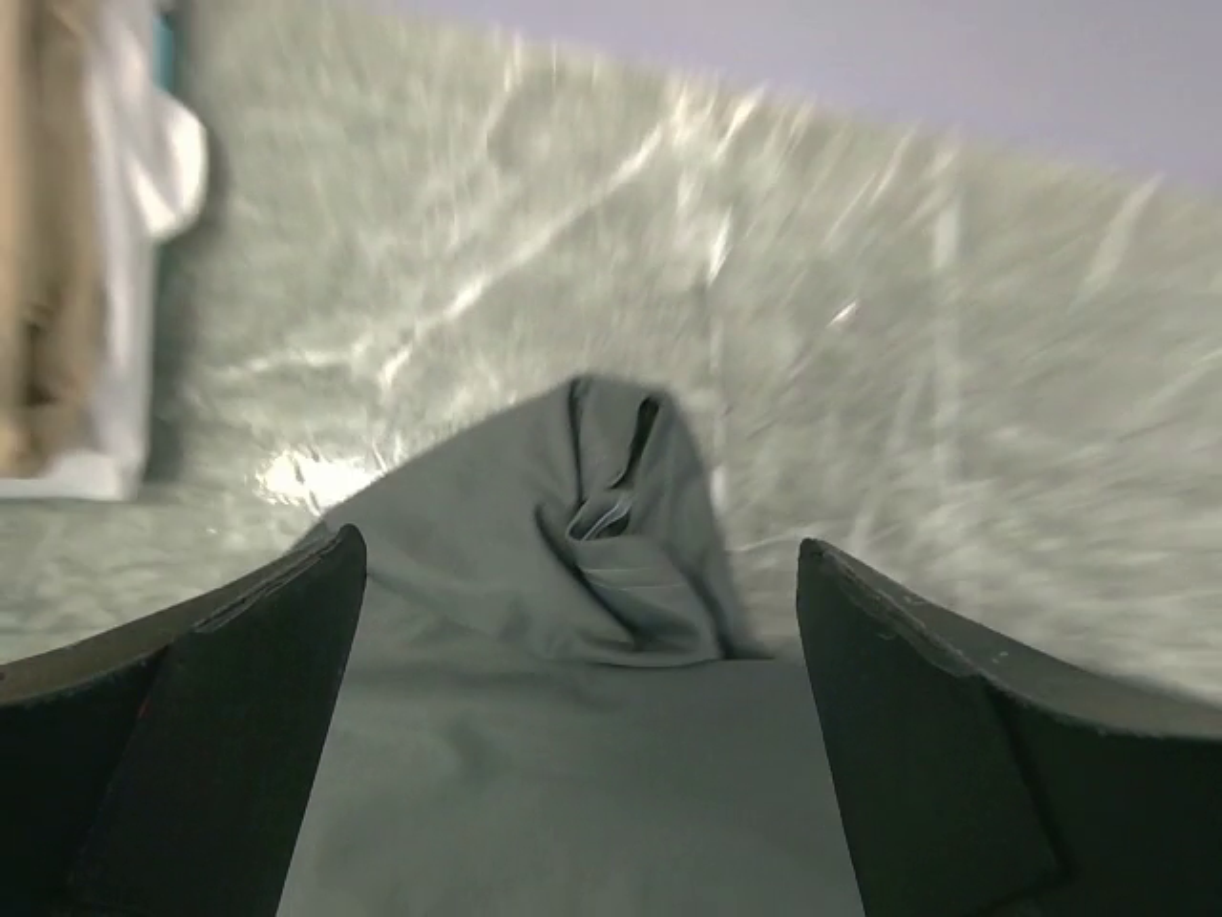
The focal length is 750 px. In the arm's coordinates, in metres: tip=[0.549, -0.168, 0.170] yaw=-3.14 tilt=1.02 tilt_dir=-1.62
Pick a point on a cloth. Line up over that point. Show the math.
Cloth: pixel (566, 736)
Going straight down, the gripper lands at: (564, 559)
Offset right in the picture ≈ 0.002 m
Offset up in the picture ≈ -0.069 m
Picture right, in the arm's axes = (cos(yaw), sin(yaw)) = (cos(-3.14), sin(-3.14)) = (-1.000, -0.002)
Picture up, in the arm's axes = (-sin(yaw), cos(yaw)) = (0.002, -1.000)
Move = offset right * picture right + offset up * picture up = 0.002 * (-1.000, -0.002) + (-0.069) * (0.002, -1.000) = (-0.002, 0.069) m
Target = tip + move = (0.549, -0.168) + (-0.002, 0.069) = (0.547, -0.099) m
Length of the move = sqrt((-0.002)^2 + 0.069^2) = 0.069 m
Lined up to begin with (within 0.02 m)? 0.069 >= 0.02, so no
